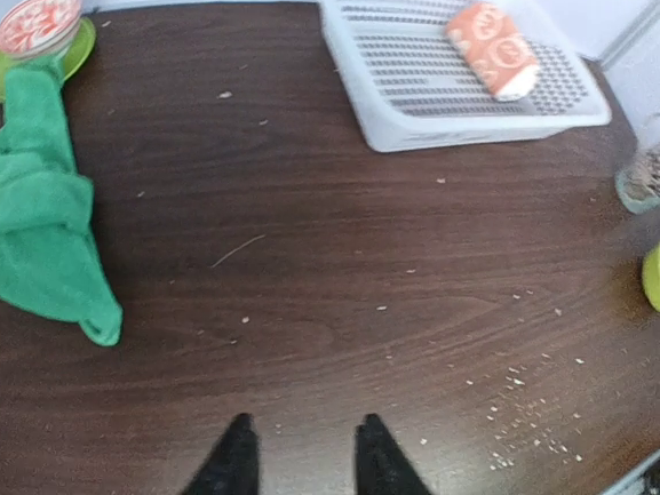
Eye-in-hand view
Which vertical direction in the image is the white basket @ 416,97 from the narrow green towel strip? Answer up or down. up
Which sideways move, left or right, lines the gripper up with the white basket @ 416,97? right
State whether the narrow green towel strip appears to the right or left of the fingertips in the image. left
